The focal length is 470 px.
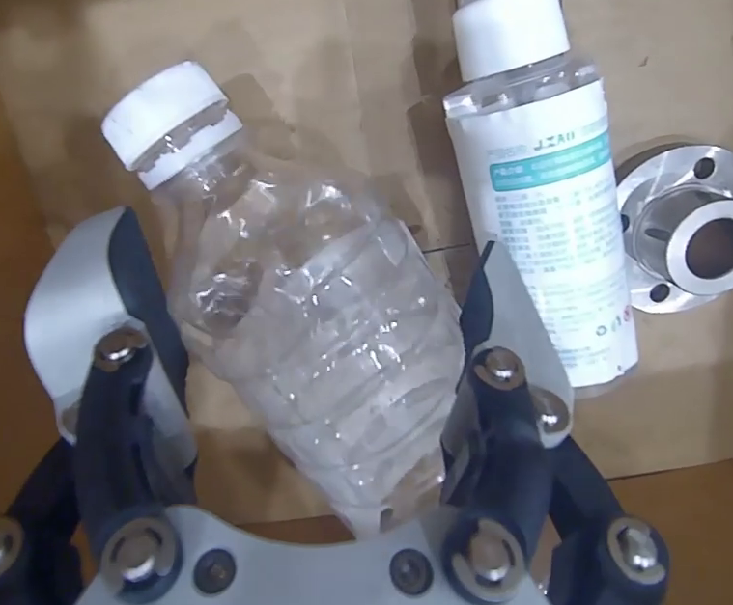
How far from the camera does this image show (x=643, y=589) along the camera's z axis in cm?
7.3

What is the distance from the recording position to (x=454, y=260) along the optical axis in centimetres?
15.9

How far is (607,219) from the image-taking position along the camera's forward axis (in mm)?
123

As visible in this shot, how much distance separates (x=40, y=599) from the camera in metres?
0.064

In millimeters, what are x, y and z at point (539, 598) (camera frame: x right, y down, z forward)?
(22, 37, 63)

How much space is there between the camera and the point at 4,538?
68 mm

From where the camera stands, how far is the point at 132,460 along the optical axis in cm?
7.3

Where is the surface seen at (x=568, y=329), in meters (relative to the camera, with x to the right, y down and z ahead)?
(0.055, 0.007, 0.134)

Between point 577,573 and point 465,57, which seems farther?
point 465,57

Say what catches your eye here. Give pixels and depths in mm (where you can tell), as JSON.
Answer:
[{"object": "white spray bottle", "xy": [547, 198], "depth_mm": 118}, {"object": "clear plastic bottle", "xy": [317, 310]}, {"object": "metal flange", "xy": [694, 238], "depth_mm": 144}]

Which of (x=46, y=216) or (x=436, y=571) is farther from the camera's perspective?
(x=46, y=216)

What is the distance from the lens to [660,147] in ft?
0.462

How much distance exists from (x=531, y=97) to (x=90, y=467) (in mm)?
120

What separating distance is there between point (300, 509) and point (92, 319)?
0.147 m

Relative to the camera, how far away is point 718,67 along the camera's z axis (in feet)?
0.429

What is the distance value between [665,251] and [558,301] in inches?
1.63

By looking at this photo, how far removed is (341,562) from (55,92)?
0.160m

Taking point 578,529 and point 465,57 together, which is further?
point 465,57
